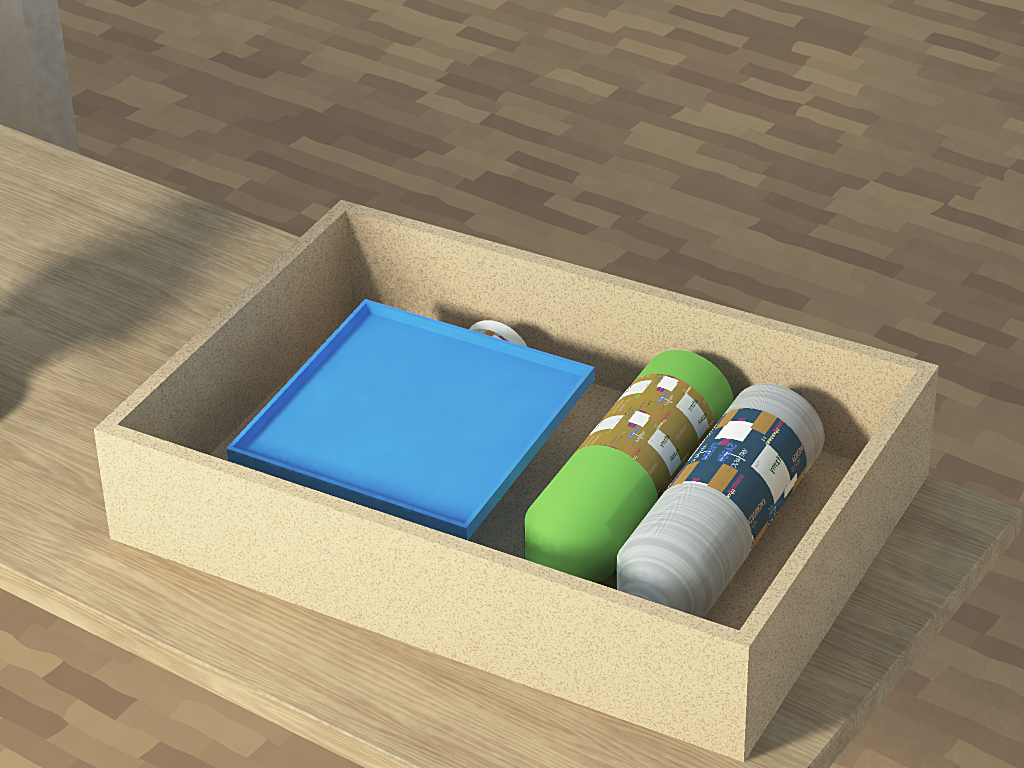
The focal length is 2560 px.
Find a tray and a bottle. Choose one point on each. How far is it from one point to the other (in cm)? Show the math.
Tray: pixel (413, 417), depth ≈ 222.8 cm
Bottle: pixel (625, 465), depth ≈ 214.7 cm
Gap across the image ≈ 18.5 cm
Depth gap = 222.8 - 214.7 = 8.1 cm
Distance = √(gap across the image² + depth gap²) = √(18.5² + 8.1²) = 20.2 cm
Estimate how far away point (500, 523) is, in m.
2.22
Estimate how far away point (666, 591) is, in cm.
204.6
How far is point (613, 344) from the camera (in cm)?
234.3
